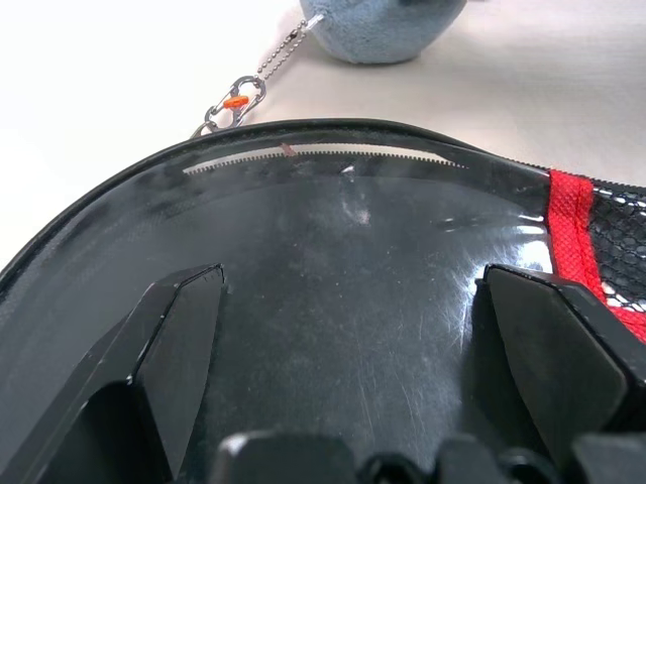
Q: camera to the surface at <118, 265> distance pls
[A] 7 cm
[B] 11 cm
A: [B] 11 cm
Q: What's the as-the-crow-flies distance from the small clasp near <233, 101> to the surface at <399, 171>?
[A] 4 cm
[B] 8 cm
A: [B] 8 cm
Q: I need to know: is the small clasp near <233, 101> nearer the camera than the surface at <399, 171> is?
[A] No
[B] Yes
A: [A] No
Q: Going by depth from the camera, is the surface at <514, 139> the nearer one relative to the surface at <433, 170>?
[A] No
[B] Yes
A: [A] No
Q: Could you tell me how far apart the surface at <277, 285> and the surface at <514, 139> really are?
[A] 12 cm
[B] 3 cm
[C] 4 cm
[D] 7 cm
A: [A] 12 cm
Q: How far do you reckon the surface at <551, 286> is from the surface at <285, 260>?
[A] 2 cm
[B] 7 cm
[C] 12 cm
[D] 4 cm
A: [B] 7 cm
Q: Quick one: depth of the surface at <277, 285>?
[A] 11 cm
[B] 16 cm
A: [A] 11 cm
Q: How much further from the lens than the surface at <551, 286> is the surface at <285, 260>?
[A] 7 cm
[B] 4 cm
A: [B] 4 cm
